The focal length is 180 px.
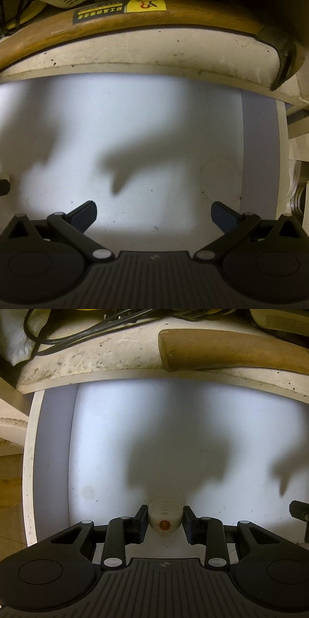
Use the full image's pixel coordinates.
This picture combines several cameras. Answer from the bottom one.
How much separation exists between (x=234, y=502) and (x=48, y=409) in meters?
0.212

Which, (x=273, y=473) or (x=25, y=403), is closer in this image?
(x=25, y=403)

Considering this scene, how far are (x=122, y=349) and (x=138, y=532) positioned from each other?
12.4 centimetres

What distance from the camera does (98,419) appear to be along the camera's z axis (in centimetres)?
18.8

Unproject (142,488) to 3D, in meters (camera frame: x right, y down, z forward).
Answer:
(-0.012, 0.026, 0.181)

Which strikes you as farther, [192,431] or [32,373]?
[192,431]

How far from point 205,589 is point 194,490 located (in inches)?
5.52

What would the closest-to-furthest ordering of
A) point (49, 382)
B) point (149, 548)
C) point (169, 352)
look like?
point (169, 352) → point (49, 382) → point (149, 548)

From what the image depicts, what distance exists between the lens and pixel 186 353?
87 mm

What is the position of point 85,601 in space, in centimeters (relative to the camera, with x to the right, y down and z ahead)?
(-2.2, 4.1, 3.8)

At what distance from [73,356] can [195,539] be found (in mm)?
154

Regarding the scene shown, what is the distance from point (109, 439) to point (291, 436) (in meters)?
0.237

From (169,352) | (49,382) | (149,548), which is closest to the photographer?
(169,352)

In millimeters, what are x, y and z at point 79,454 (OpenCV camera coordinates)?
(-83, -11, 183)

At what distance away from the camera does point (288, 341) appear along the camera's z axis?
107 millimetres

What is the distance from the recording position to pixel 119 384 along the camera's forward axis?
0.193 m

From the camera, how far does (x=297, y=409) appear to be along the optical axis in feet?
0.639

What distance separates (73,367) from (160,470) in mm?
129

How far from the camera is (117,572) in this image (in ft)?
0.177

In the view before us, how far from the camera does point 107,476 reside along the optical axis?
0.182m

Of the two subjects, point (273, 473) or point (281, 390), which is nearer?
point (281, 390)

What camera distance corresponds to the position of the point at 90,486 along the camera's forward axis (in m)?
0.180

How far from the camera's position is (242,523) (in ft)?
0.298
